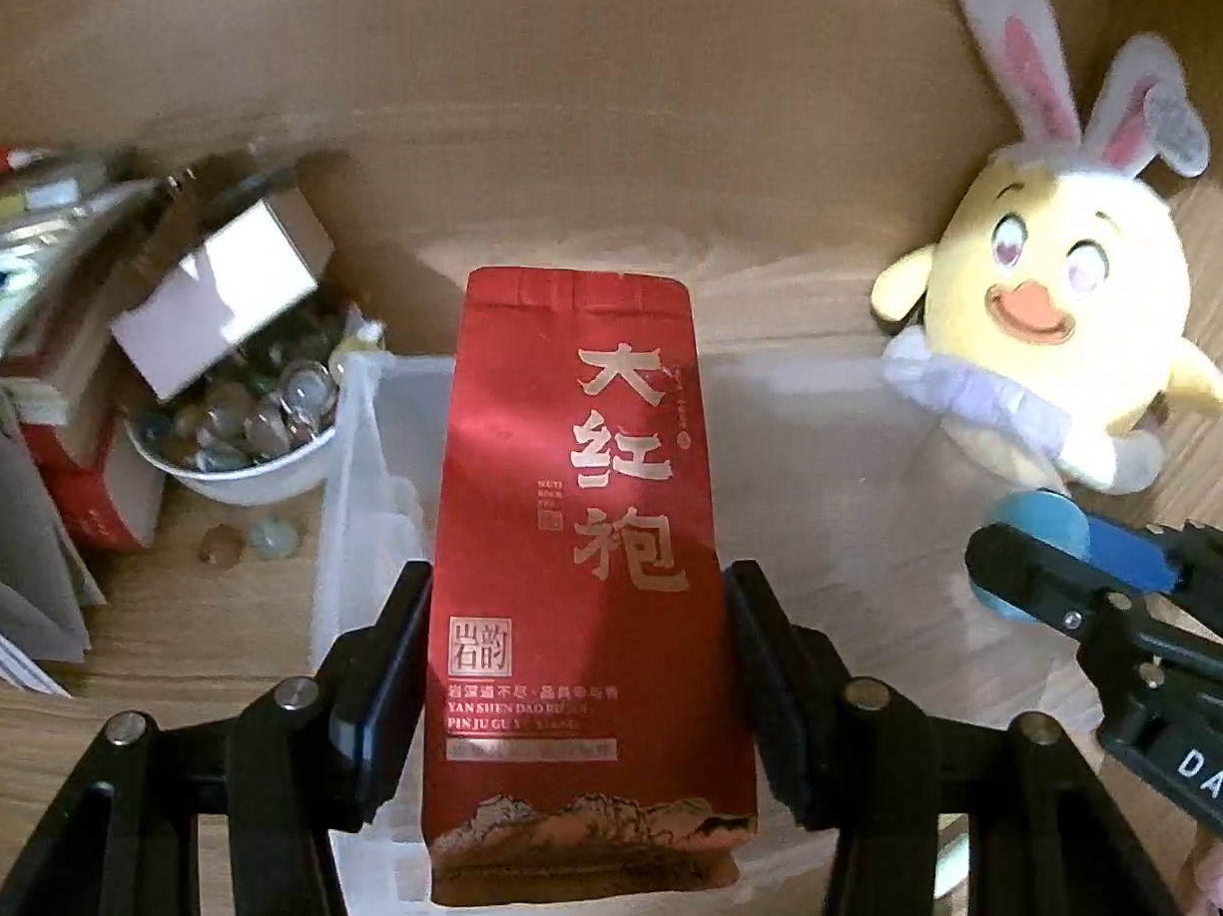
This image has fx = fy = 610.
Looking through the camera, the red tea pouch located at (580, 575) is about 10.4cm away.
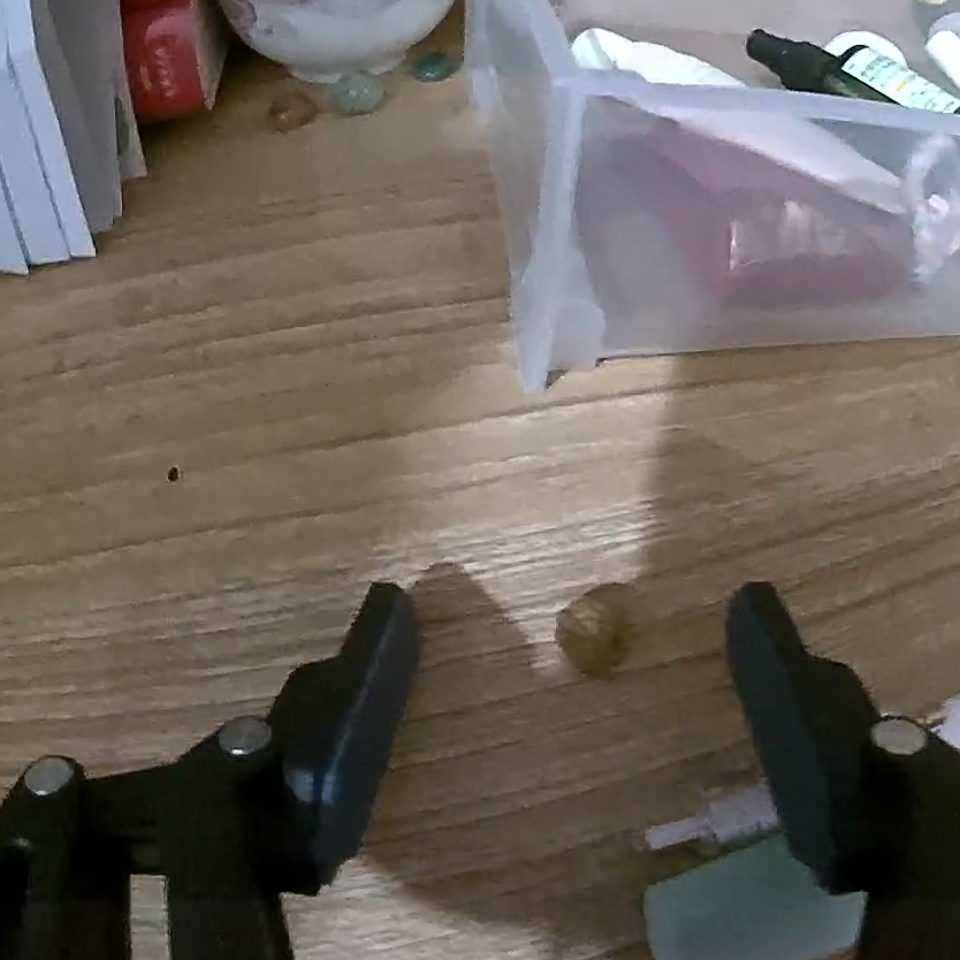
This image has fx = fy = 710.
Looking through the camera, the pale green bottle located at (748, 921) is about 8.8cm away.
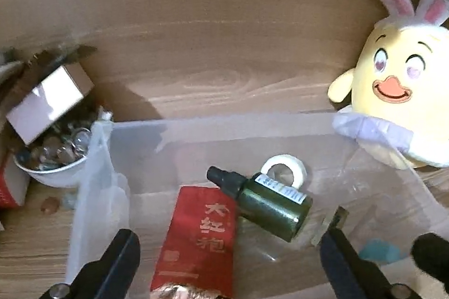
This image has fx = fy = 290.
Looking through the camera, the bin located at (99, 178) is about 20.1cm away.
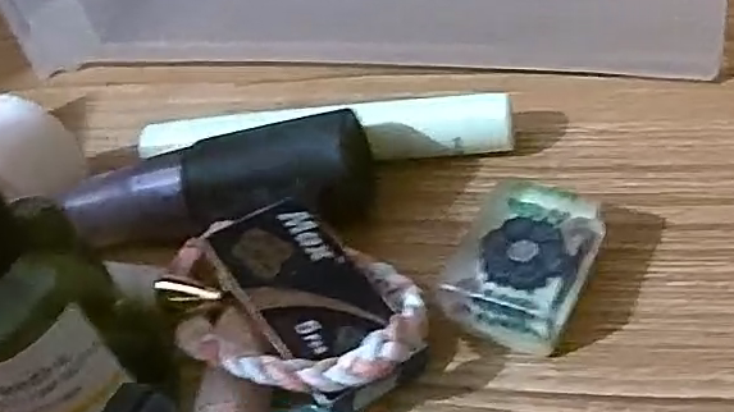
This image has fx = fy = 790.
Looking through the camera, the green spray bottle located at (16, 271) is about 12.7cm away.
